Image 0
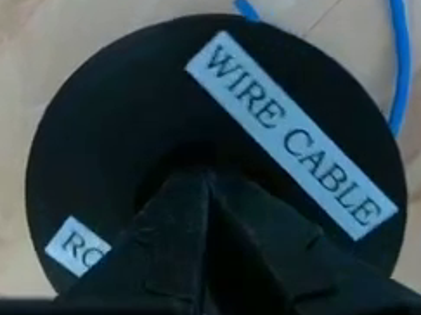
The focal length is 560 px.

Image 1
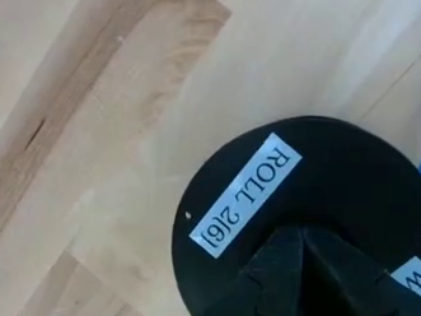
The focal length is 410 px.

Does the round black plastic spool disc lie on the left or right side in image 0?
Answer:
left
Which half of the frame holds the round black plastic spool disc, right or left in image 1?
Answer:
right
